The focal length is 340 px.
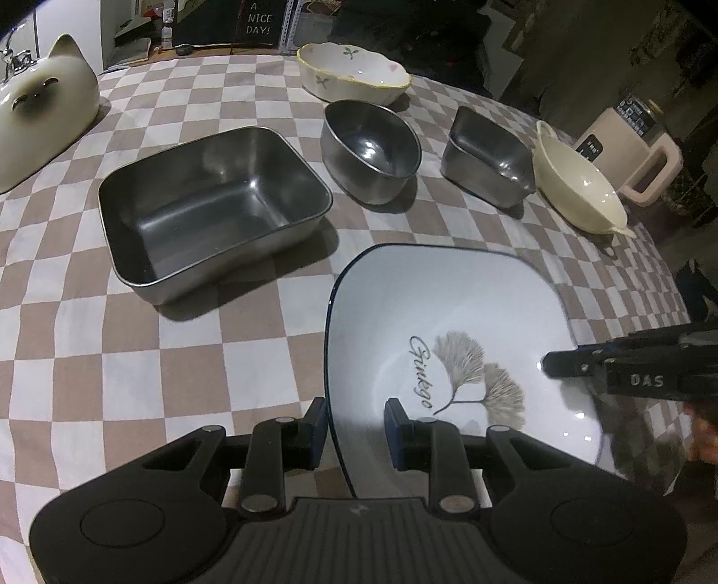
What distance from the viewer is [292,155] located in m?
0.210

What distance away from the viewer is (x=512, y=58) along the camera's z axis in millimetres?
1479

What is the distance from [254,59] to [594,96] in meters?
2.654

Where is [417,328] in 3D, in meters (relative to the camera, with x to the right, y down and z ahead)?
(0.033, 0.001, 0.184)

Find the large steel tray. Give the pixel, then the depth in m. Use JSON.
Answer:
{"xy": [210, 202], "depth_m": 0.226}

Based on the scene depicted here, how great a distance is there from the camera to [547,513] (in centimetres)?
5.1

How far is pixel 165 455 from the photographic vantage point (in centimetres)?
7.4

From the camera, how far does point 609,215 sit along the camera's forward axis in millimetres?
375

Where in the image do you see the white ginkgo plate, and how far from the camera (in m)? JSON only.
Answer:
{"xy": [448, 324], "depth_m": 0.192}

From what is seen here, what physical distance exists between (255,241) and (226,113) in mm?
220

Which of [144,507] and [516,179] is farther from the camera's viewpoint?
[516,179]

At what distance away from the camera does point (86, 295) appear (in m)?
0.168

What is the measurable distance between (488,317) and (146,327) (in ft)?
0.695

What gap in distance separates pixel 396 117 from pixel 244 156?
15.2 centimetres

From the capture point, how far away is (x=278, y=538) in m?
0.050

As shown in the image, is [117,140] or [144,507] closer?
[144,507]

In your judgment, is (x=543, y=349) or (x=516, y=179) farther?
(x=516, y=179)

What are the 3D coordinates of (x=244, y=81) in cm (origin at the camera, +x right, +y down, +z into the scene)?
(-14.0, -30.3, 31.6)

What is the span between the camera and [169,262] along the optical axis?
0.649 feet

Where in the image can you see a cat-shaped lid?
(40, 117)
